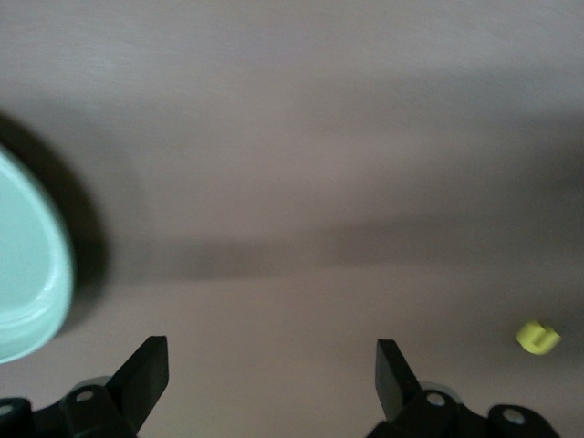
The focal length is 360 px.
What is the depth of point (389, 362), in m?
0.129
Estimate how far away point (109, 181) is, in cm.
23.9
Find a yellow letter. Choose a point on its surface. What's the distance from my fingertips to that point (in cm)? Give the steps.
Where the fingertips would meet: at (272, 356), depth: about 16.4 cm
Yellow letter: at (538, 337), depth: about 27.7 cm
Ahead = object depth - fingertip depth = 27.7 - 16.4 = 11.3 cm
Right of the fingertips: about 20.3 cm
Down from the fingertips: about 2.8 cm
Straight-line distance = sqrt(ahead^2 + right^2 + down^2) = sqrt(11.3^2 + 20.3^2 + 2.8^2) = 23.4 cm
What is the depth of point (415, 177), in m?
0.236
